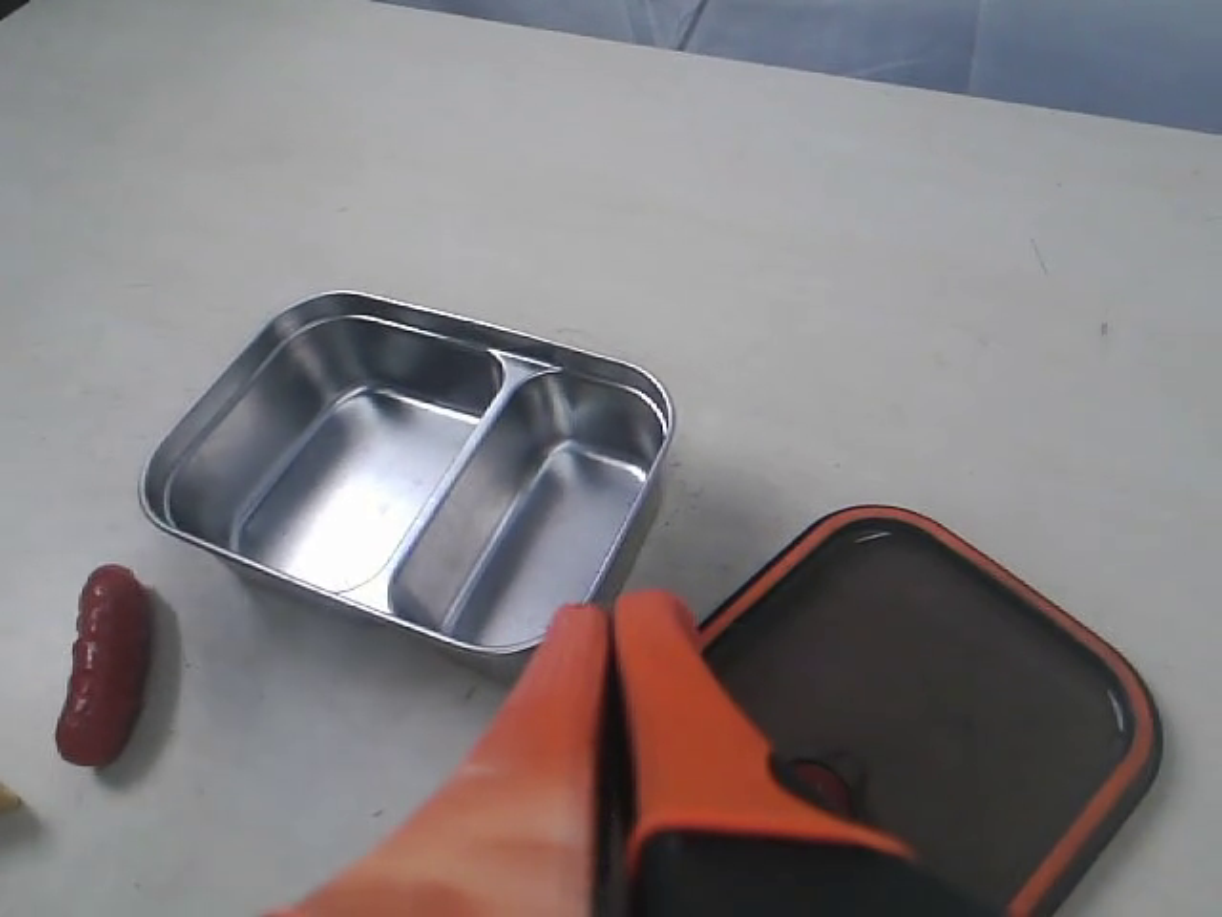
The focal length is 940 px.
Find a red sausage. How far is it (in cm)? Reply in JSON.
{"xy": [105, 661], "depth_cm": 40.2}
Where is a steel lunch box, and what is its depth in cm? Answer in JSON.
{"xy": [411, 469], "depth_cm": 47.2}
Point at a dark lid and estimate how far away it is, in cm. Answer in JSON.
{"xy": [936, 698], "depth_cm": 36.8}
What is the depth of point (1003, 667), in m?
0.371
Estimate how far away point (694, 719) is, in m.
0.086
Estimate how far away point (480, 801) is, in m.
0.074
